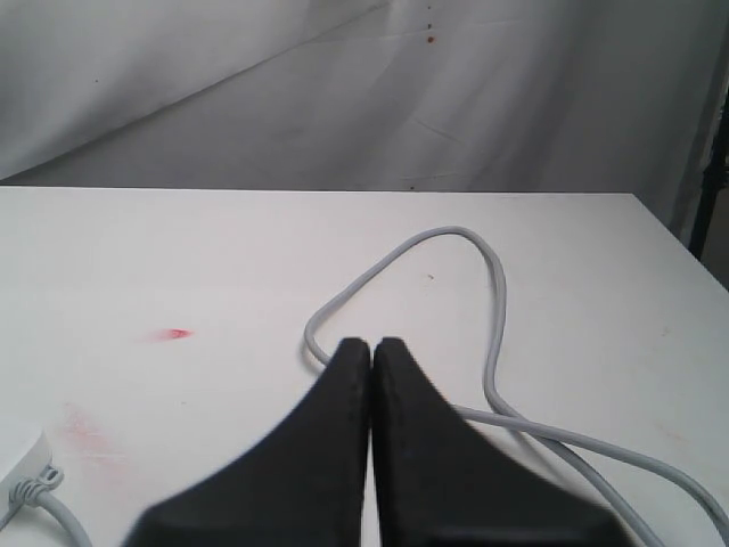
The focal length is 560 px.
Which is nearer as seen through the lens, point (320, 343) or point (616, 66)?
point (320, 343)

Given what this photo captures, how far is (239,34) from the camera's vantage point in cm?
85.4

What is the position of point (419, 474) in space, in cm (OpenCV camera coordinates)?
(0.7, 2.6, 6.6)

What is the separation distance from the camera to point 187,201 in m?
0.647

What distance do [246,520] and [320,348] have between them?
1.249 ft

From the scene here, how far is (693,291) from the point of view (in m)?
0.509

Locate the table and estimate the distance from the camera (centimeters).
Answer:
[172,252], 54.7 centimeters

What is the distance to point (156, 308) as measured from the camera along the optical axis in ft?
1.533

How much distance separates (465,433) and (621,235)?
584 mm

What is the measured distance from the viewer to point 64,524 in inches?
11.49

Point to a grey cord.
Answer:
[498,286]

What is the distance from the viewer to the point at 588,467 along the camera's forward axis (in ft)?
1.075

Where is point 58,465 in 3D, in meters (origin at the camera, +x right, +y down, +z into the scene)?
(-0.178, 0.126, 0.331)

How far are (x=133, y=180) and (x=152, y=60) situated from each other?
8.21 inches

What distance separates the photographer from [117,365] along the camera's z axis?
40.6 cm

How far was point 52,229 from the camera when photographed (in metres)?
0.580

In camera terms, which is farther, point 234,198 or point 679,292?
point 234,198

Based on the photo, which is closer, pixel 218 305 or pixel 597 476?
pixel 597 476

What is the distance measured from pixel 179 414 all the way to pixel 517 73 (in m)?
0.761
